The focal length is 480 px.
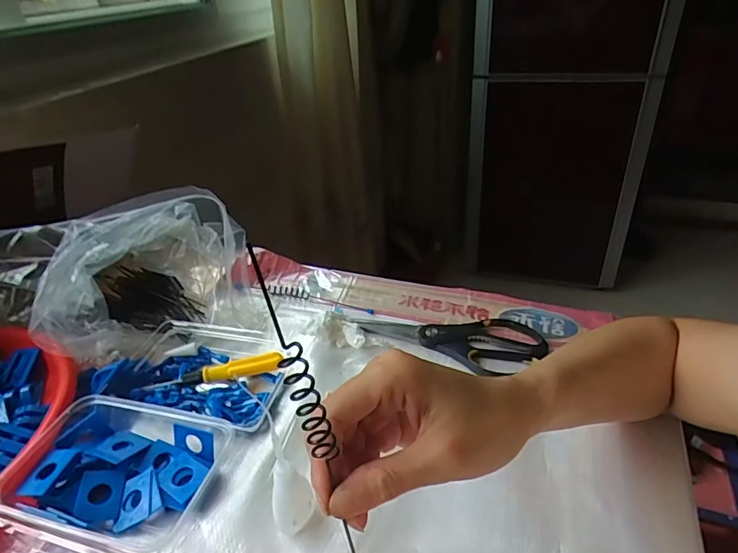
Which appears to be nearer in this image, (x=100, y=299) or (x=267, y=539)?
(x=267, y=539)

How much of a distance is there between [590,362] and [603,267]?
1931mm

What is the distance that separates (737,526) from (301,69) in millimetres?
1256

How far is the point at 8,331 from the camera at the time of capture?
0.543 m

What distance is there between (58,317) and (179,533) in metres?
0.290

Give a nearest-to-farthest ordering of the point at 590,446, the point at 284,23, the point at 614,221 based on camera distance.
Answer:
the point at 590,446
the point at 284,23
the point at 614,221

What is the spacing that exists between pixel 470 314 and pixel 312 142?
1106 mm

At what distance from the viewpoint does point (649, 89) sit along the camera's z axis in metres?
1.760

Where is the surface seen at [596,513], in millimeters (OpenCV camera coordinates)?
(173, 181, 363)

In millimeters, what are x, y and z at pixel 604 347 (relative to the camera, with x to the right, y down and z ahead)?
(176, 54, 356)

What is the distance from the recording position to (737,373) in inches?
13.14

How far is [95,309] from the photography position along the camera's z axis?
52.6cm

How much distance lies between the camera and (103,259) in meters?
0.534

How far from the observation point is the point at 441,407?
0.772ft

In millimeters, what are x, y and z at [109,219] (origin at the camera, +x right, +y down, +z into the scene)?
(-325, -72, 595)

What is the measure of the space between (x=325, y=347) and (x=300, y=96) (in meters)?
0.992

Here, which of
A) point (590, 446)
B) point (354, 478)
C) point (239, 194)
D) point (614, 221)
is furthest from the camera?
point (614, 221)

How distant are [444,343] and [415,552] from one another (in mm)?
217

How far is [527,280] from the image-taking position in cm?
210.9

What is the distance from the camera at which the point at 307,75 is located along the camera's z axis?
48.97 inches

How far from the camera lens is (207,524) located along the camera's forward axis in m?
0.376

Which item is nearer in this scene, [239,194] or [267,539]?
[267,539]

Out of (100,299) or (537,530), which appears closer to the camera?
(537,530)
